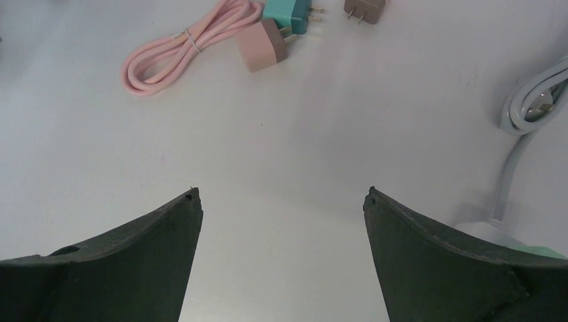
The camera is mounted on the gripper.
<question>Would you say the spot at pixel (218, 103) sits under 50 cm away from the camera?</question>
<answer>yes</answer>
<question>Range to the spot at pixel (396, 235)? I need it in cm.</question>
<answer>10.6 cm</answer>
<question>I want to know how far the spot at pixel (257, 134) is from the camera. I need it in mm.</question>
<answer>296 mm</answer>
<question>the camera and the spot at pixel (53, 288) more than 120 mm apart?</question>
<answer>no</answer>
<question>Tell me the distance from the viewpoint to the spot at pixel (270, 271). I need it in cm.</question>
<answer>26.0 cm</answer>
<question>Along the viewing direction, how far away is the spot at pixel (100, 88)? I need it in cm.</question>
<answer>32.3 cm</answer>
